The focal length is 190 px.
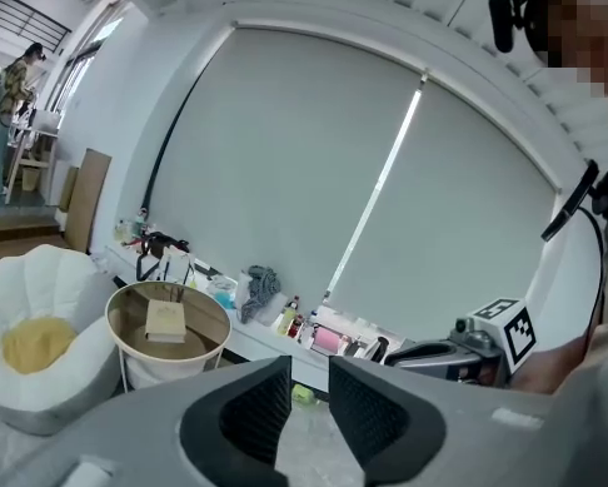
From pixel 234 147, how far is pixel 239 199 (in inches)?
16.00

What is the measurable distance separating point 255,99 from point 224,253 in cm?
119.4

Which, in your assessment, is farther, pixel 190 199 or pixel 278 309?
pixel 190 199

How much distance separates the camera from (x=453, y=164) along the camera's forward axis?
1100mm

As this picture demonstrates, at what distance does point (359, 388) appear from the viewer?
2.51 inches

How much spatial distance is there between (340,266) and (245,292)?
25.68 inches

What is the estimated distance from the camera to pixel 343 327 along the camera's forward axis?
1.19 metres

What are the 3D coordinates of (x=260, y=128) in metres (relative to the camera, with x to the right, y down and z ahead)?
(-0.317, -0.837, 1.272)

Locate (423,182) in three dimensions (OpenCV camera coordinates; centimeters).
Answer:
(80.9, -44.0, 114.0)

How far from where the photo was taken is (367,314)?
4.003 ft

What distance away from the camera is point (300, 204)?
124.8 cm

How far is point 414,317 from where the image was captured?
117.2 centimetres

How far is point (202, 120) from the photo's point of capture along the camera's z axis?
135.0cm

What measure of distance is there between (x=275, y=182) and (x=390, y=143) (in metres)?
0.83

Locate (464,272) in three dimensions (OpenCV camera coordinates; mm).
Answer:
(1182, 187, 1107)

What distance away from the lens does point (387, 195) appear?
46.34 inches

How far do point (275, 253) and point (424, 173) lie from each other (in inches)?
46.18

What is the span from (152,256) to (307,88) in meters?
1.74

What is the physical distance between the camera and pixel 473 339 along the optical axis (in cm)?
15.7

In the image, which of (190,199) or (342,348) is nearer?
(342,348)
